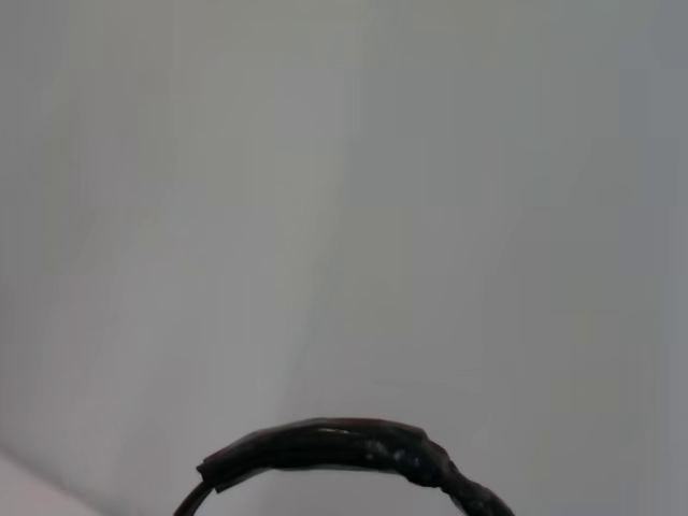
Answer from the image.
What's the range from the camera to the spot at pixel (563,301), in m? 0.389 meters
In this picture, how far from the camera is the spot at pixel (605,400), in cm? 37.1 centimeters
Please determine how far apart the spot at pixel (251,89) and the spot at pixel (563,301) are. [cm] 31.1 centimeters
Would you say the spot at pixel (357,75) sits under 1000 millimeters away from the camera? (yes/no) yes
